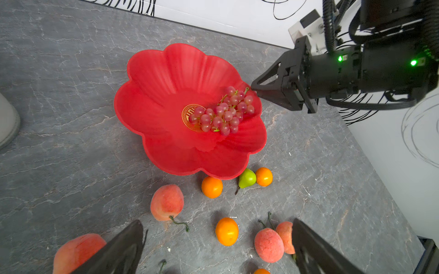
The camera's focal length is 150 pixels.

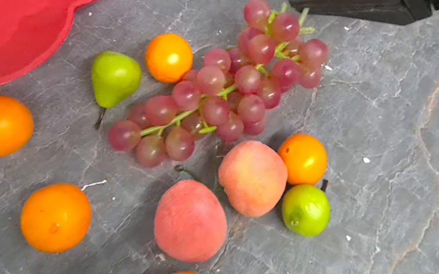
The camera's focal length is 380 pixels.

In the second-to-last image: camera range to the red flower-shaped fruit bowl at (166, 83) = 291 mm
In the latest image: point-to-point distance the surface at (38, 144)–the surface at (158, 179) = 75 mm
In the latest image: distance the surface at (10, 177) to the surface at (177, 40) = 126 mm
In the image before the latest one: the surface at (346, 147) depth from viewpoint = 480 mm
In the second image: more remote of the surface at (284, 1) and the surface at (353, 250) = The surface at (284, 1)
